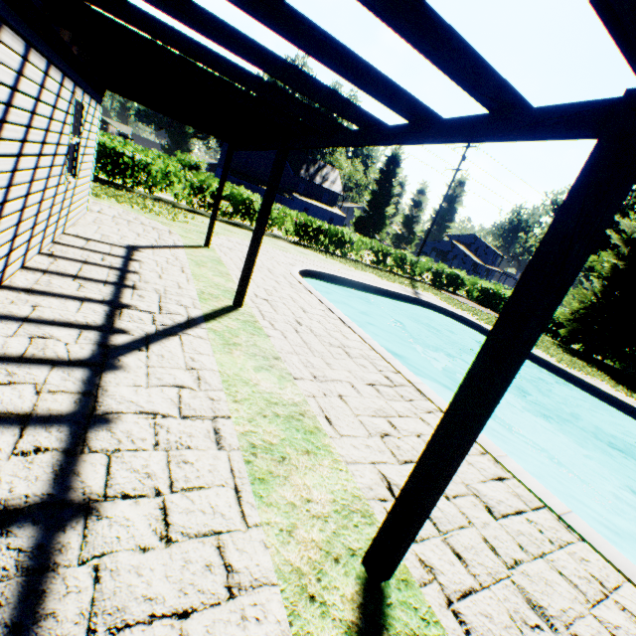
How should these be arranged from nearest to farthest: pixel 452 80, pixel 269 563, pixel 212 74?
pixel 452 80 < pixel 269 563 < pixel 212 74

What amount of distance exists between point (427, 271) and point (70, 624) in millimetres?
27355

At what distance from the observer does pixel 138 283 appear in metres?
5.42

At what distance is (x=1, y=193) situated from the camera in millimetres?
3447

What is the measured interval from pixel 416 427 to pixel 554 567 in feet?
5.85

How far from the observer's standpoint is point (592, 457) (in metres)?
11.0

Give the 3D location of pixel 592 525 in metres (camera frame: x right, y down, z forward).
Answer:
(6.81, 5.14, 7.88)

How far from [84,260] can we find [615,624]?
7845 mm

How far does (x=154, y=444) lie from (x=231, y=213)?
17.4m

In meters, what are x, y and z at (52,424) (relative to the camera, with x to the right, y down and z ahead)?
(-2.00, 0.80, 2.39)

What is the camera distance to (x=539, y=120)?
5.69 feet

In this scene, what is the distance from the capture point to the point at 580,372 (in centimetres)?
1302

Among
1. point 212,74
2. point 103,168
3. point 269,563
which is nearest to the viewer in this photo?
point 269,563

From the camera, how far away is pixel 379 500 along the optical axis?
2.83 meters

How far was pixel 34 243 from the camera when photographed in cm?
481

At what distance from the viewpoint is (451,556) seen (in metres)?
2.56

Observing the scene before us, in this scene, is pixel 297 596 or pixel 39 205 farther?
pixel 39 205

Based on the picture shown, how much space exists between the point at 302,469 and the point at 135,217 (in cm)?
1059

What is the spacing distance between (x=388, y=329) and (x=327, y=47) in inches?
586

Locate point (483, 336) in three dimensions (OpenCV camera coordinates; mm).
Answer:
(7849, 872, 15086)

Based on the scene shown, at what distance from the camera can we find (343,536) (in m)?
2.39

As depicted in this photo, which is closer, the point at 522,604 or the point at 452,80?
the point at 452,80

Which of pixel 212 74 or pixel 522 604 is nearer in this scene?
pixel 522 604
